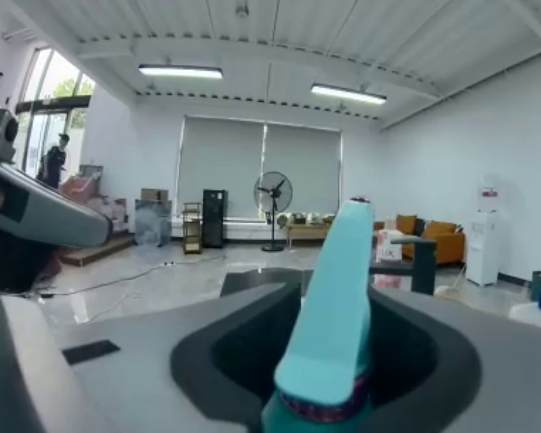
Operator: How far from the camera would you say point 516,192 is in feet? Answer in a sentence.
Robot: The depth is 4.5 ft.
Operator: Work out how far point 216,3 is from the camera's viewpoint. Measure in feet. Answer in a sentence.
Robot: It's 5.1 ft away.
Operator: What's the distance to point 445,122 from the camera position in feet? Answer in a sentence.
Robot: The camera is 7.6 ft from point 445,122.
Operator: Need the farther of point 168,159 and point 398,57 from the camera. Answer in a sentence.
Robot: Point 168,159 is further away.
